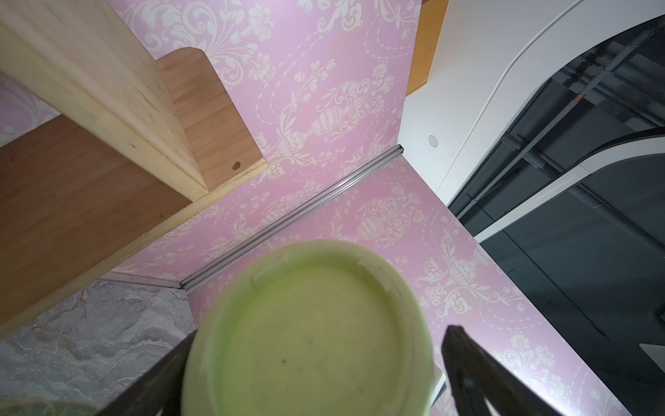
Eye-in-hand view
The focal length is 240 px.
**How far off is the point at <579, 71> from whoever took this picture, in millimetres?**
1494mm

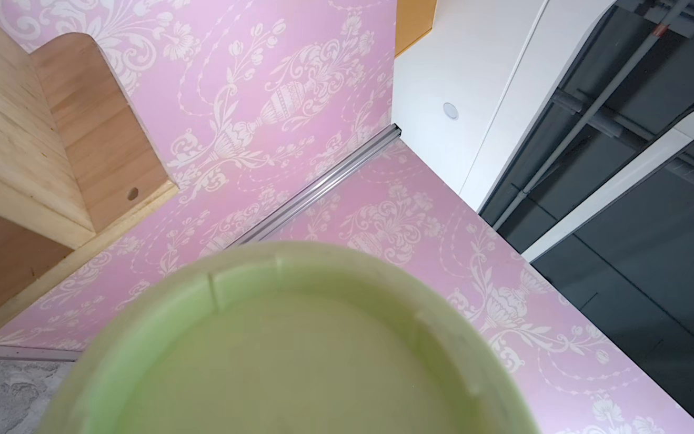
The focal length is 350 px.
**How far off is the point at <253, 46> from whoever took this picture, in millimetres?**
509mm

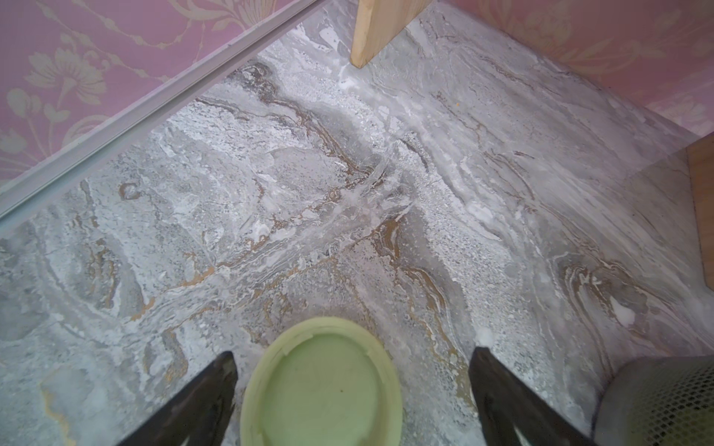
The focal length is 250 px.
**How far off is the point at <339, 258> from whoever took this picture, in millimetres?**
173mm

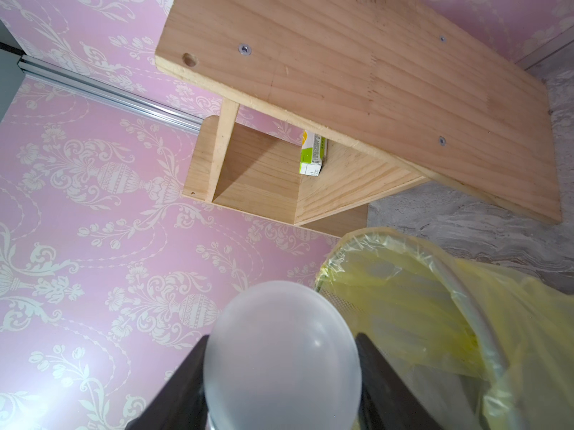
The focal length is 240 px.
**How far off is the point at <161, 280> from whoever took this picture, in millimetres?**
633mm

